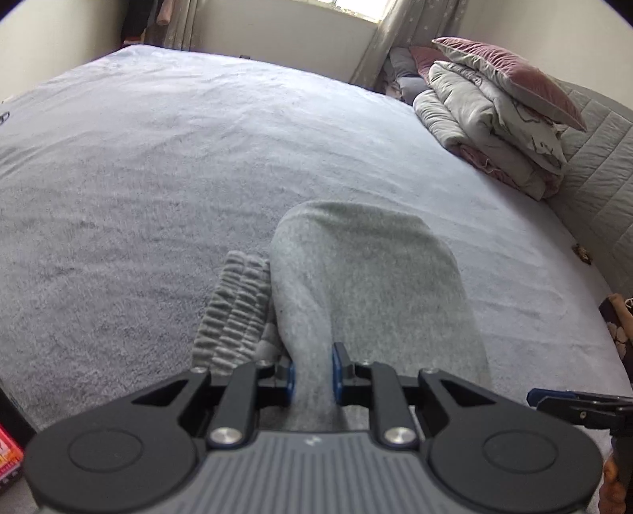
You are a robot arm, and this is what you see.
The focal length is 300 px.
Of the pale blue bed at (157, 178) and the grey folded garment at (368, 277), the one in front from the camera's view is the grey folded garment.
Of point (445, 136) and the mauve pillow at (521, 73), the one in front from the camera's view is the mauve pillow at (521, 73).
Of point (462, 91) and point (133, 166), the one in front from the camera's view is point (133, 166).
Of point (201, 293) and point (563, 322), the one in front from the camera's view is point (201, 293).
Of point (337, 78) and point (169, 63), the one in front from the camera's view is point (169, 63).
